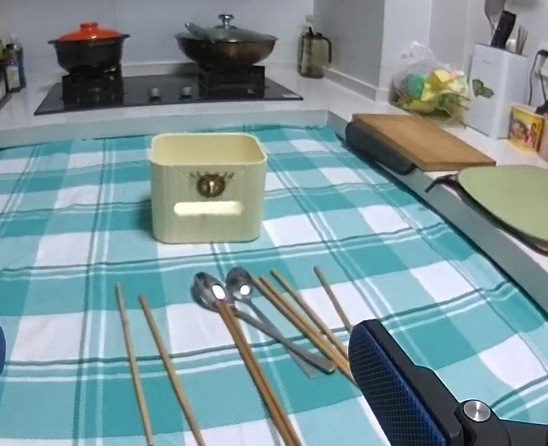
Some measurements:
Prompt: From the camera, how far is the spot at pixel 505,244?
Response: 22.4 inches

Prompt: From the camera, how far is the spot at pixel 206,413?
Response: 13.7 inches

Prompt: From the camera, how far is the spot at pixel 234,119?
Response: 39.8 inches

Prompt: From the camera, how far is the spot at pixel 74,255?
Response: 20.6 inches

Prompt: From the camera, how far is the spot at pixel 405,157?
Response: 31.3 inches

Prompt: From the camera, how far is the spot at pixel 52,5?
Response: 45.2 inches

